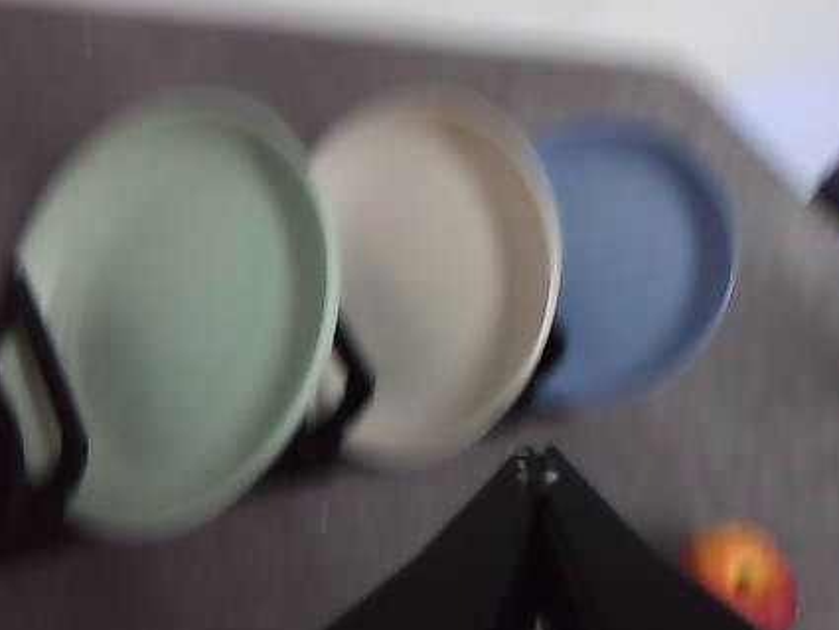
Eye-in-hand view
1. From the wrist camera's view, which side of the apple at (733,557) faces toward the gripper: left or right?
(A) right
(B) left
B
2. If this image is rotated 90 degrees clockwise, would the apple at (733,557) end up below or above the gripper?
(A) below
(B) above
A
